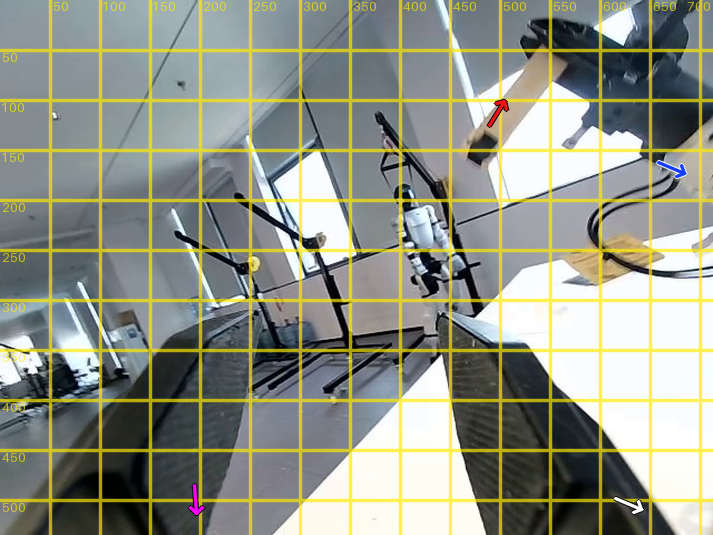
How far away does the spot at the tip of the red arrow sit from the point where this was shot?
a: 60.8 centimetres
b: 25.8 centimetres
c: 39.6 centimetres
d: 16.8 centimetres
b
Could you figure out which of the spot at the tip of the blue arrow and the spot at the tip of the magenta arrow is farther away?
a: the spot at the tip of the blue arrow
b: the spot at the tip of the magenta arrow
a
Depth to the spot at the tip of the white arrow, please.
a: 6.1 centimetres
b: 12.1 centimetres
a
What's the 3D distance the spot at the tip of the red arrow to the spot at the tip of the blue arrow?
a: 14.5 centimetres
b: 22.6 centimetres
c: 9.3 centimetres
a
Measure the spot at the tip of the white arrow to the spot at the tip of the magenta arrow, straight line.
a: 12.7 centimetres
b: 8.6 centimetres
b
